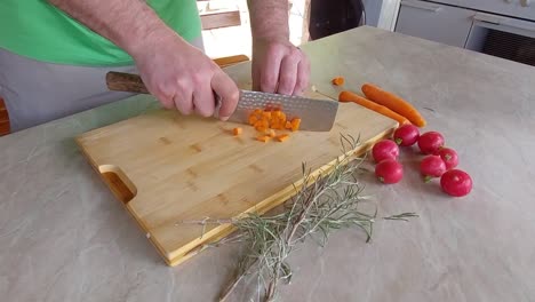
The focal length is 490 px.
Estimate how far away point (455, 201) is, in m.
0.558
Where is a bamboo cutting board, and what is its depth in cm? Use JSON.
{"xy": [209, 168], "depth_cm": 56.6}
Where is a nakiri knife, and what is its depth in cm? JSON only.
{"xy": [253, 101], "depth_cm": 63.0}
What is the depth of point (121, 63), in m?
0.765
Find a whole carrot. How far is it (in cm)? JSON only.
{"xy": [372, 106], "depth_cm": 70.8}
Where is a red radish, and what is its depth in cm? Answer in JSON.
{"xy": [456, 183], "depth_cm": 55.0}
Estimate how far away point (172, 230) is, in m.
0.485
